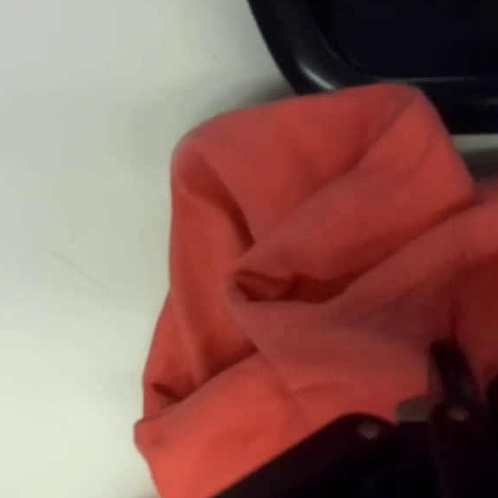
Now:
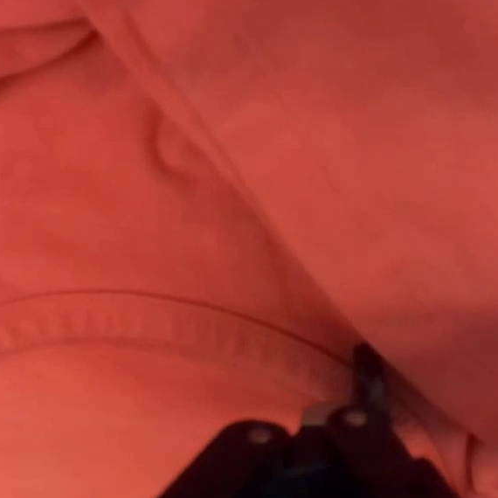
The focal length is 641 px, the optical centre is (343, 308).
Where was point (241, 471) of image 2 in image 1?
on the gripper
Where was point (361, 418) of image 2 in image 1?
on the gripper
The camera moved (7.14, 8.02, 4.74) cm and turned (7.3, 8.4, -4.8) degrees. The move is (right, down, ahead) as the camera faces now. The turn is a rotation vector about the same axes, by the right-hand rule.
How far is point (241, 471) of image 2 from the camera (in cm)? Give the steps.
Match in image 1: it moves with the camera, so can't triangulate
Estimated depth ≈ 10.8 cm
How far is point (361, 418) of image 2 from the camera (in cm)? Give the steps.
Match in image 1: it moves with the camera, so can't triangulate
Estimated depth ≈ 12.5 cm
